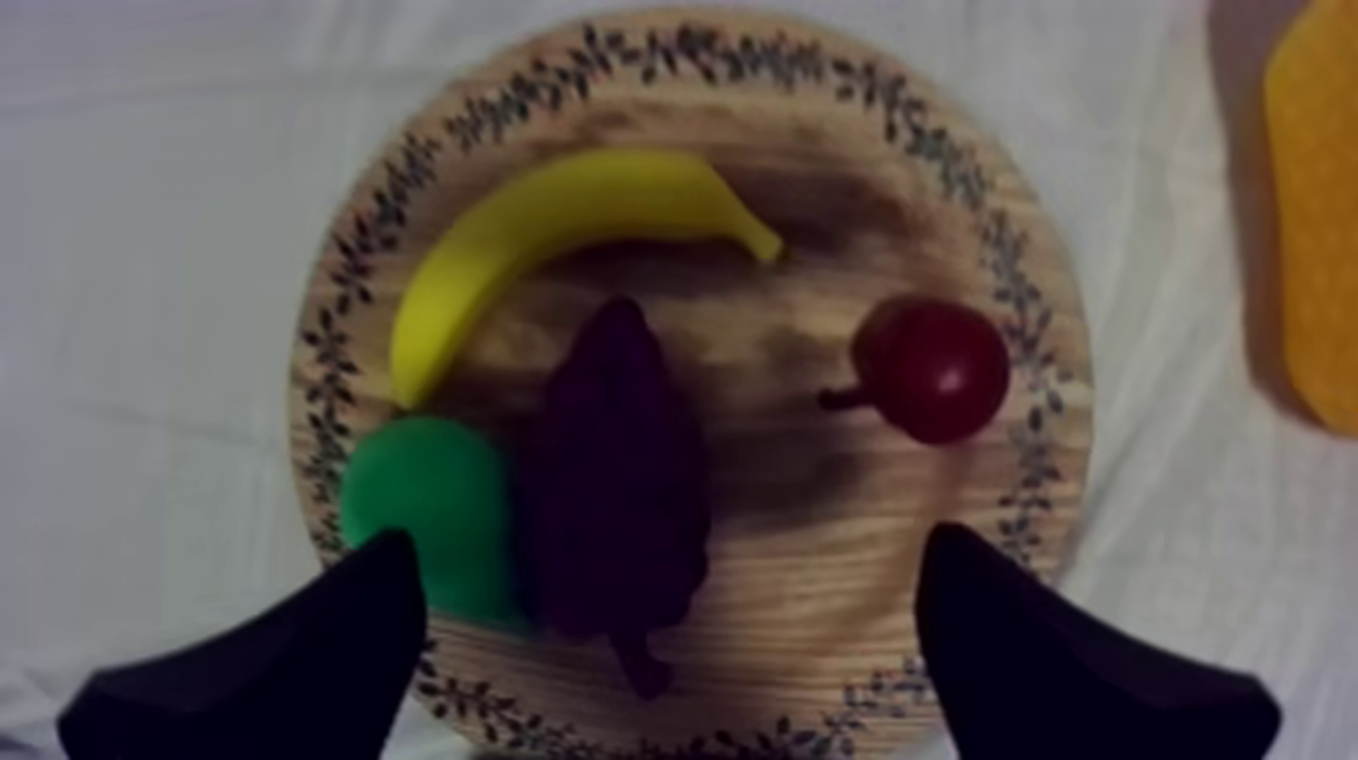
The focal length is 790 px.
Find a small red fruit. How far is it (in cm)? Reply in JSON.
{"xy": [926, 352], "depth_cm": 23.6}
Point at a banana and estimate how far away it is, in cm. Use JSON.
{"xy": [611, 193], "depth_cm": 25.3}
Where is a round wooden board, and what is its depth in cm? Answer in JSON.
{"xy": [894, 197], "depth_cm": 27.3}
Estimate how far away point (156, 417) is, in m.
0.293
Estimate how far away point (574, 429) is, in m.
0.243
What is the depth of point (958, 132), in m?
0.268
